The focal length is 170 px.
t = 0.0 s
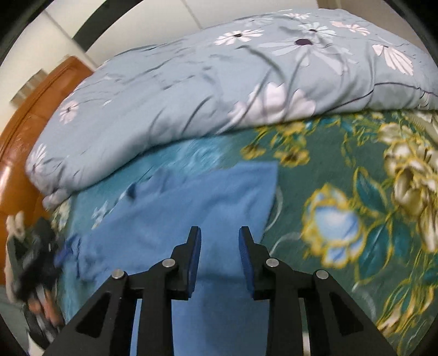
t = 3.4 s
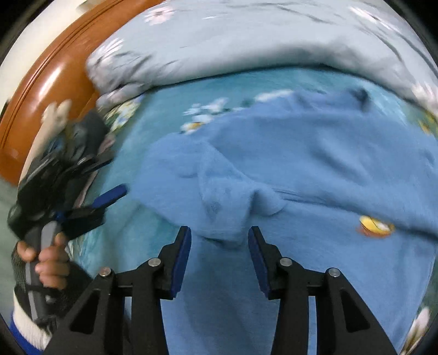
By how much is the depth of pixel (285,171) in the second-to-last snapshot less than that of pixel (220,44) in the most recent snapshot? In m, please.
0.077m
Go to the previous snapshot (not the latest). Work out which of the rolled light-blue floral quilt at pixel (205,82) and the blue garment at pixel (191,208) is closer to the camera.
the blue garment
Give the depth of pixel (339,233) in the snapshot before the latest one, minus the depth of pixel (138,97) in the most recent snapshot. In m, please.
-0.347m
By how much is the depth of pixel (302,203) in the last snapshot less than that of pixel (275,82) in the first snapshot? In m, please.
0.055m
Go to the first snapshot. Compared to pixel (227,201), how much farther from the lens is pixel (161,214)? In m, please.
0.031m
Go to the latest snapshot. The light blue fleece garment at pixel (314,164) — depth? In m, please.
0.151m
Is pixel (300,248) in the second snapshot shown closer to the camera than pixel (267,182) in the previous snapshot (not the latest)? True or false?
true
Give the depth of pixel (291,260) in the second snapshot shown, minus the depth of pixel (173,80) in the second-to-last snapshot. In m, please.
-0.287m
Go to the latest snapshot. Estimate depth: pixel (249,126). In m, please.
0.188m
